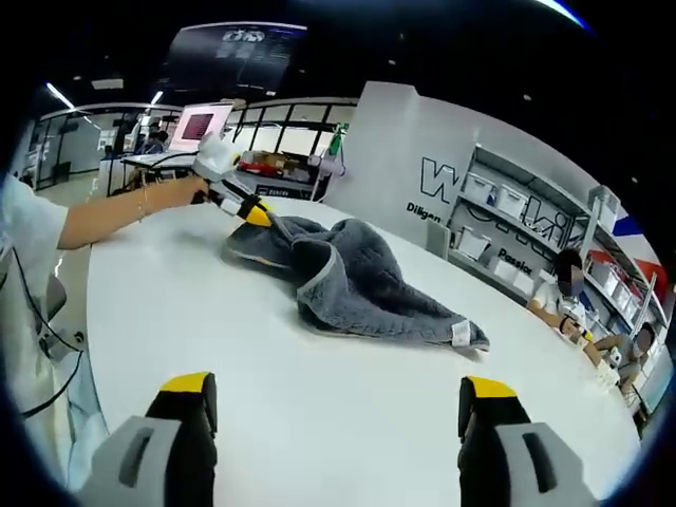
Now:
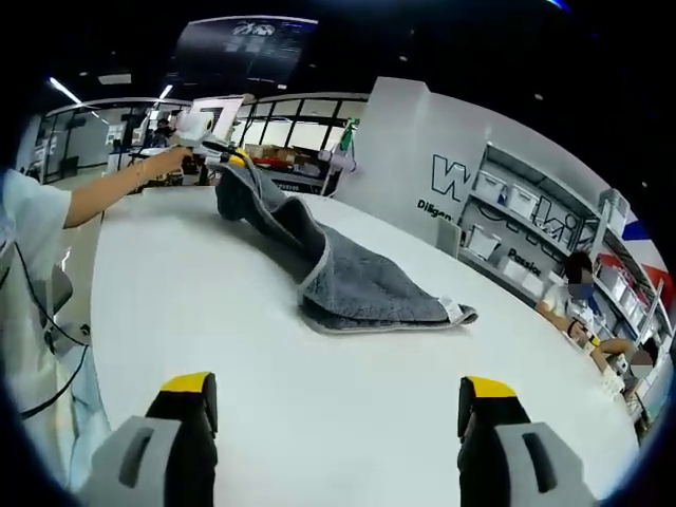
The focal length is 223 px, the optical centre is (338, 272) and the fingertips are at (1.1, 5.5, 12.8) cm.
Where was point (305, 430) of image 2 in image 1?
[305, 431]
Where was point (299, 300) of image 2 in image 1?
[297, 306]
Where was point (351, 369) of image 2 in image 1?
[350, 373]
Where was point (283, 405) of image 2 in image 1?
[284, 407]
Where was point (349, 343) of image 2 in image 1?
[348, 350]
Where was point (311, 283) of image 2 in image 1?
[307, 292]
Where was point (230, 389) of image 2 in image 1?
[229, 391]
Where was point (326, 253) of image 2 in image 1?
[329, 266]
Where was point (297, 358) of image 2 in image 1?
[297, 363]
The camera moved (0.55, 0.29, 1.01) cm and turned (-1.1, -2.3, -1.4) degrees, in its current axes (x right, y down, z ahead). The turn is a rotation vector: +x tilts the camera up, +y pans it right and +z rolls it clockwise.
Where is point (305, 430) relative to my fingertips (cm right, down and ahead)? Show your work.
Match in image 1: (305, 431)
Lens distortion: too large to triangulate
Depth ≈ 13.8 cm
Right of the camera ≈ -2.5 cm
Down from the camera ≈ 12.1 cm
Offset = (right, down, depth) - fingertips = (-2.5, 12.1, 13.8) - (1.1, 5.5, 12.8) = (-3.6, 6.6, 1.0) cm
Would closing now pinch that exact spot? no
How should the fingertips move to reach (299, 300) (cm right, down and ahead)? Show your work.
Match in image 1: (297, 306)
Lens distortion: small
Without the rotation = (297, 306) rotated by (1.1, 2.3, 1.4) degrees = (306, 301)
Parallax in x = 306 - 299 = 7 px, too small to triangulate
Depth ≈ 28.2 cm
Right of the camera ≈ -5.1 cm
Down from the camera ≈ 3.7 cm
Offset = (right, down, depth) - fingertips = (-5.1, 3.7, 28.2) - (1.1, 5.5, 12.8) = (-6.2, -1.8, 15.4) cm
Would closing now pinch that exact spot? no
